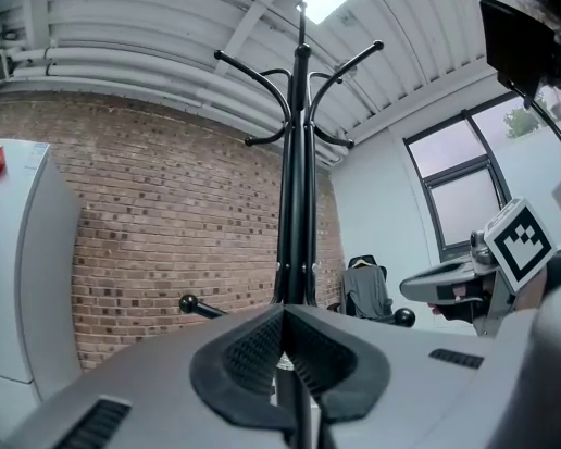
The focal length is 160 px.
[request] What's the as-the-crow-flies distance from the coat rack located at x=294, y=169 to the spot at x=240, y=328? Give it in millimeters. Format: JSON
[reply] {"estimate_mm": 216}
[request] Give me the range from the camera to the coat rack located at x=294, y=169. Give it in millimeters. Format: JSON
[reply] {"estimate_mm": 237}
[request] Has the spot at x=178, y=216 got more than 1700 mm of space between it and the camera? Format: JSON
[reply] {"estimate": false}
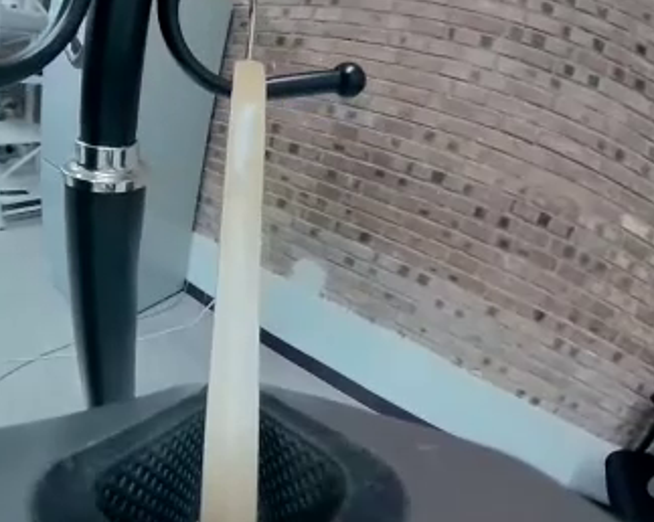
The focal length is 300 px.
[request] What's the as-the-crow-flies distance from the spot at x=150, y=215 to the spot at x=201, y=318? Give it in millimeters. Format: JSON
[reply] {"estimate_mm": 623}
[request] Give me the range from the camera to the spot at x=320, y=195. Give it in millimeters. Format: JSON
[reply] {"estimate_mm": 1213}
[request] Has the spot at x=146, y=150 got more than 2000 mm of space between it and the camera? Format: JSON
[reply] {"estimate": false}
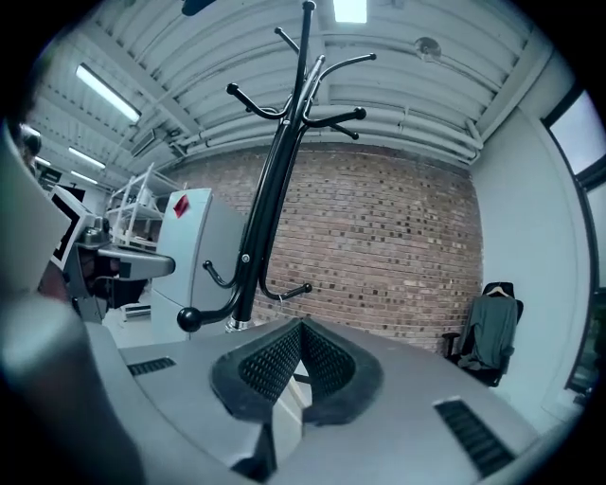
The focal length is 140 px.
[request] What's the as-the-crow-flies distance from the spot at x=266, y=311 to the coat rack located at x=276, y=180? Give it in millimeters. Format: JSON
[reply] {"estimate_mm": 1341}
[request] Give me the range from the camera to the spot at x=243, y=275. Give it in millimeters. Format: JSON
[reply] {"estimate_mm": 212}
[request] Has the coat rack located at x=276, y=180 got more than 360 mm of space between it and the camera? Format: JSON
[reply] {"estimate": false}
